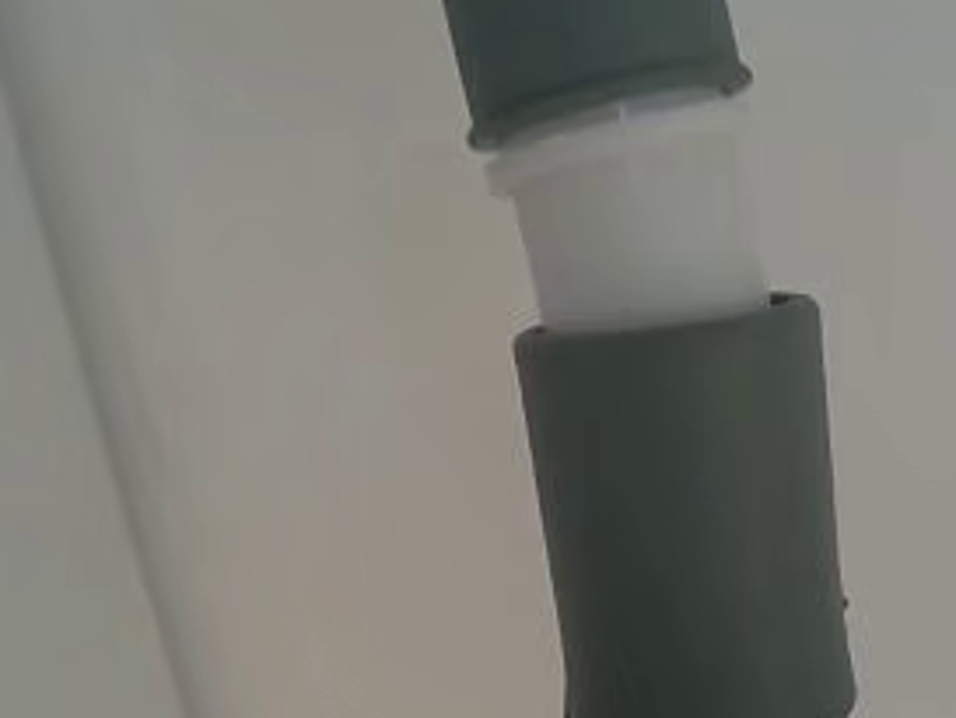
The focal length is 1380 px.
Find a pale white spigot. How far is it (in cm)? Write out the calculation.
Location: (628, 218)
Endpoints: (611, 110), (640, 322)
Apparent size = √((640 − 611)² + (322 − 110)²) = 214 px
Real size ≈ 2.0 cm
Distance from the camera = focal length × real size / apparent size = 1380 × 2.0 / 214 = 12.9 cm
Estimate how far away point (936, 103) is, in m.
0.315
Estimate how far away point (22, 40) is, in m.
0.272
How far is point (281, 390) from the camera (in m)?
0.327
